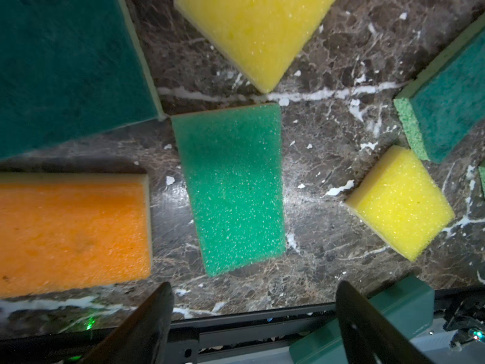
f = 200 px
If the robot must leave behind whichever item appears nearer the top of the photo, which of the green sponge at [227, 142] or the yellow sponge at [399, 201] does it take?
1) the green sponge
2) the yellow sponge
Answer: 2) the yellow sponge
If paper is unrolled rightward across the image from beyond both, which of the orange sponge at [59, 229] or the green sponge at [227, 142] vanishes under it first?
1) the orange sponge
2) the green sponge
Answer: 1) the orange sponge
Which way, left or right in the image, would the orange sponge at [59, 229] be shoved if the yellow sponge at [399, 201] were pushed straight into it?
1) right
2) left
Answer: 2) left
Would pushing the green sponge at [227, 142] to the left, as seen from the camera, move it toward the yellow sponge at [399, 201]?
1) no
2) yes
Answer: 1) no
